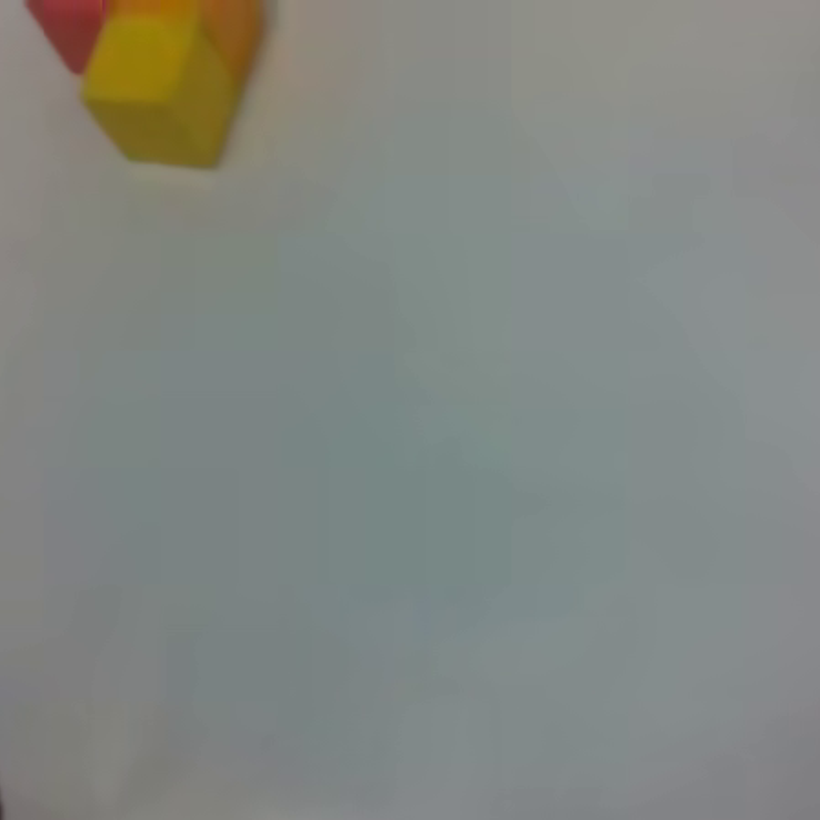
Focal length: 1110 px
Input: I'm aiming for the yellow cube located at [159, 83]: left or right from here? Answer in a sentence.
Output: To reach the yellow cube located at [159, 83], the hand has to go left.
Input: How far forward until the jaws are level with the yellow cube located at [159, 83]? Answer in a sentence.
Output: The fingertips would come level with the yellow cube located at [159, 83] after a forward move of 0.333 m.
